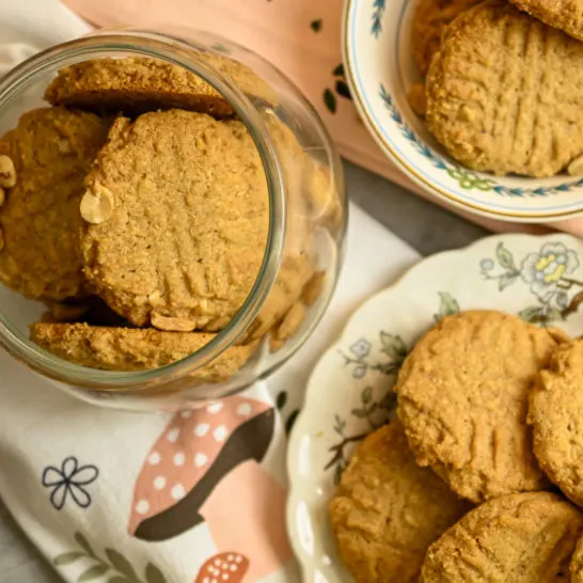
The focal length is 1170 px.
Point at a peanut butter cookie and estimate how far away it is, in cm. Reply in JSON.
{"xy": [152, 85], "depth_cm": 34.0}
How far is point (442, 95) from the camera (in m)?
0.398
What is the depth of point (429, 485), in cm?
40.3
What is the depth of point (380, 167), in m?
0.427
